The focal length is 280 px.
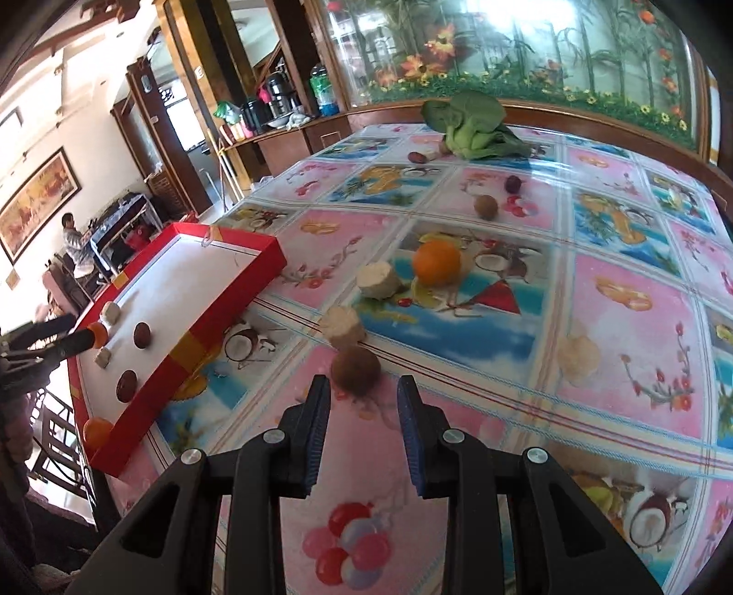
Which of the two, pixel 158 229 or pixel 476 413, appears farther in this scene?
pixel 158 229

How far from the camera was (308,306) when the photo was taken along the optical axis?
20.5 cm

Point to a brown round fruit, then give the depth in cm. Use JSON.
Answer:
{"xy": [355, 370], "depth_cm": 13.8}

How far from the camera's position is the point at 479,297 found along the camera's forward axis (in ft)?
0.559

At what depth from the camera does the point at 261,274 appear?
228mm

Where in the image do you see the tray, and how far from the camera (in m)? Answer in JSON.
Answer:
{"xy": [192, 348], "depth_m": 0.182}

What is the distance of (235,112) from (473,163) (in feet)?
5.989

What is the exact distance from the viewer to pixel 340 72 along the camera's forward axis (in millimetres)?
1034

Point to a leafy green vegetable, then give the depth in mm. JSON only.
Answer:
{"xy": [472, 126], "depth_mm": 293}

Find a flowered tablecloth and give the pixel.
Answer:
[618, 320]

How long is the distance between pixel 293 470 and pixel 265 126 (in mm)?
1774

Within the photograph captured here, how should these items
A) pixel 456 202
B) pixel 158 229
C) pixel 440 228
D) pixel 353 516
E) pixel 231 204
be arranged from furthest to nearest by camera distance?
1. pixel 158 229
2. pixel 231 204
3. pixel 456 202
4. pixel 440 228
5. pixel 353 516

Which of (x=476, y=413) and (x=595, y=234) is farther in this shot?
(x=595, y=234)

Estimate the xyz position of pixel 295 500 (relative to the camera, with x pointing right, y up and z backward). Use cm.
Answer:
(-3.3, -9.3, -11.2)

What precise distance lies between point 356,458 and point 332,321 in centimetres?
7.8

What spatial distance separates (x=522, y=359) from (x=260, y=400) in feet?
0.500

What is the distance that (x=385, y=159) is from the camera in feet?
1.285

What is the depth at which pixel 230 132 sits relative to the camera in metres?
1.515

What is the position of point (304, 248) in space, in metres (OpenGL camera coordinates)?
(-0.056, 0.058, -0.263)

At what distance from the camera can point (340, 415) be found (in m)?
0.141

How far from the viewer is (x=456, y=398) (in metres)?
0.131
